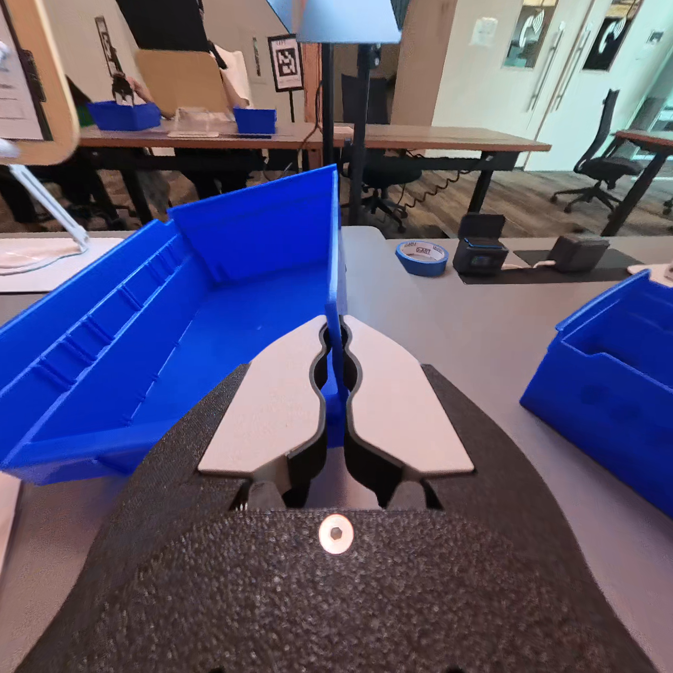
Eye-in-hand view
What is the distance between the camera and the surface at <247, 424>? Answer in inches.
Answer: I'd estimate 3 inches.
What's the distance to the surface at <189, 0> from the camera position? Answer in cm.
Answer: Close to 107 centimeters.
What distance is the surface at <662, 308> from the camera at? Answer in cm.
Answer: I'd say 31 centimeters.
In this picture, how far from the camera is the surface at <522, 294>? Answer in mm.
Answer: 463 millimeters, roughly.
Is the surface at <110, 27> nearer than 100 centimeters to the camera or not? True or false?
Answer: false
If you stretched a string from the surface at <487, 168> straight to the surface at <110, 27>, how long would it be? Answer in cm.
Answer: About 419 centimeters apart.
